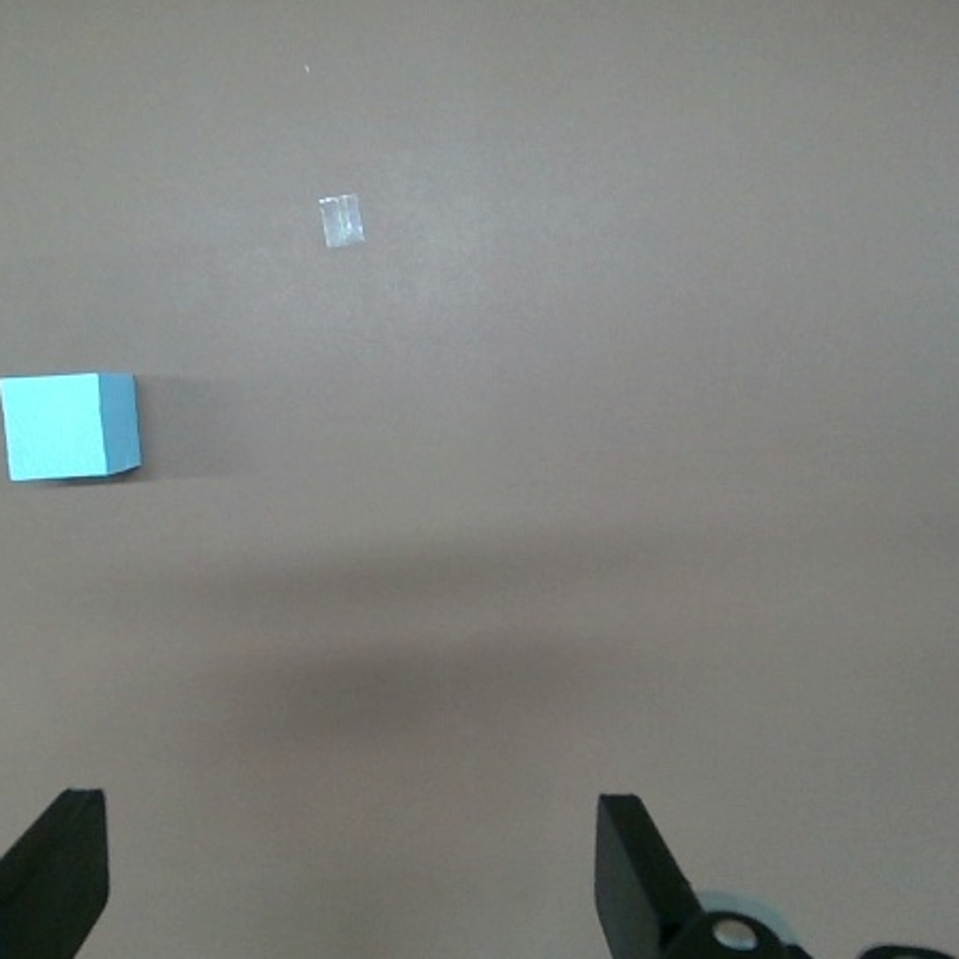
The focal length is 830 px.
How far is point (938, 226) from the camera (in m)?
0.52
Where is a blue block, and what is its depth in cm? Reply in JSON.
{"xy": [74, 421], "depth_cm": 48.4}
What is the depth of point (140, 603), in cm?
56.4
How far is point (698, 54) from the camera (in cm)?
50.9
